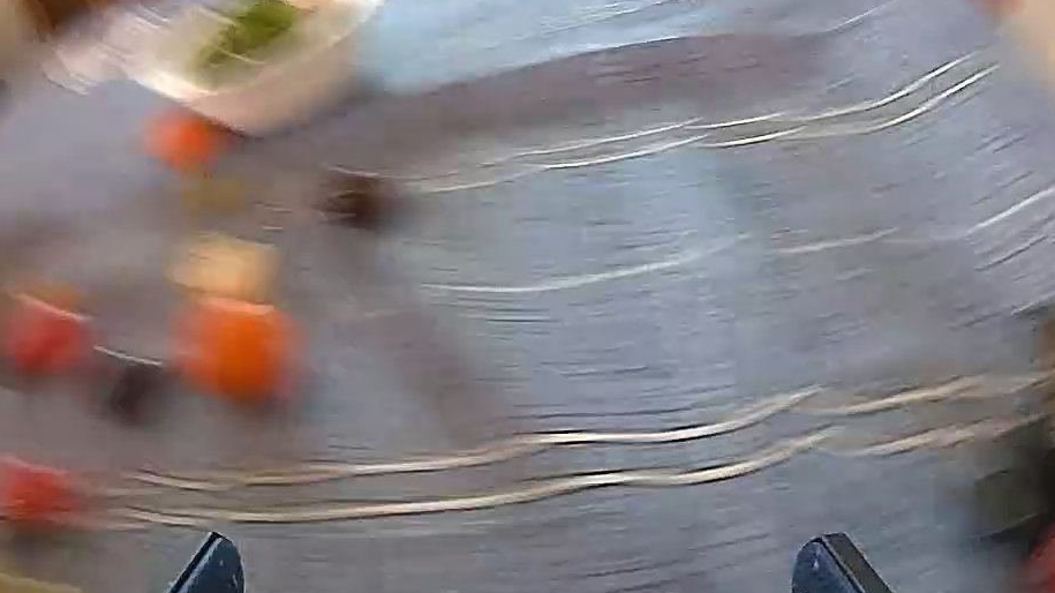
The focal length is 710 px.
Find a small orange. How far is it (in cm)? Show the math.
Position in the image: (241, 348)
Endpoints: (230, 397), (246, 301)
Size in pixels = sqrt((246 - 230)**2 + (397 - 301)**2) = 97 px
Physical size ~ 3.4 cm
Distance = focal length * physical size / size in pixels = 710 * 3.4 / 97 = 24.9 cm
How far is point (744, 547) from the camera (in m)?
0.175
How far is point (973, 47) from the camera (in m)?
0.263
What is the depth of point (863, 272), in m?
0.225
